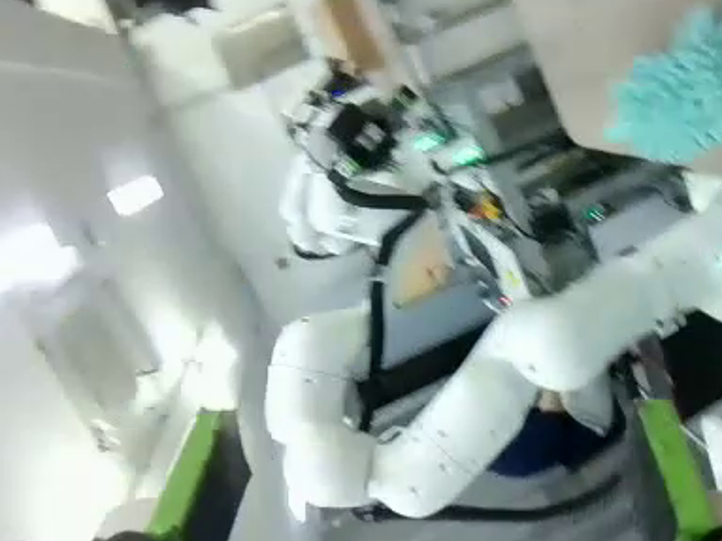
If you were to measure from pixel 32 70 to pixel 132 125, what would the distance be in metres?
0.984

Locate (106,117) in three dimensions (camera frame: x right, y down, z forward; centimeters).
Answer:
(-150.0, -86.9, 374.4)

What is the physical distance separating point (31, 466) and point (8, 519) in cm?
24.4

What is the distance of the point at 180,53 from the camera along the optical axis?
4.487 meters

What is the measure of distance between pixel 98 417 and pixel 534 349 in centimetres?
215.9

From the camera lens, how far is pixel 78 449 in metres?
2.292

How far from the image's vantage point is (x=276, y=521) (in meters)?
3.596

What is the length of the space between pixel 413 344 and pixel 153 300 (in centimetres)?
181.6

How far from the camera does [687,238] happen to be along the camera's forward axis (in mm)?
836

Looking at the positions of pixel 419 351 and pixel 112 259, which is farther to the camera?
pixel 419 351

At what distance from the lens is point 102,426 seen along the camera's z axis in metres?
2.512

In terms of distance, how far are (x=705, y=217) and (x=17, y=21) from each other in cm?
348.0

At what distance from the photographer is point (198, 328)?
3.726 metres

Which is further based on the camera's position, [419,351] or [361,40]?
[419,351]

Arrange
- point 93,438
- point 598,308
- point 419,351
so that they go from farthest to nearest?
point 419,351, point 93,438, point 598,308

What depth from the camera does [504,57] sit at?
280.0 centimetres

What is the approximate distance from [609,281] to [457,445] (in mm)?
291

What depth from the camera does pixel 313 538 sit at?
3919mm

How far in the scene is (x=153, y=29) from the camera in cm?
438.8

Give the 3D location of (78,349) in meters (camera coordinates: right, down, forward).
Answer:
(-1.140, 0.325, 2.586)

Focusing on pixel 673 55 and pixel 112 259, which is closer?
pixel 673 55

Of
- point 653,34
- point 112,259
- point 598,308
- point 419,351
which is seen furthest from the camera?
point 419,351

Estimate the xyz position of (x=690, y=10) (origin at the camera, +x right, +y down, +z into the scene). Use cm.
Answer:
(29.4, -23.3, 53.2)
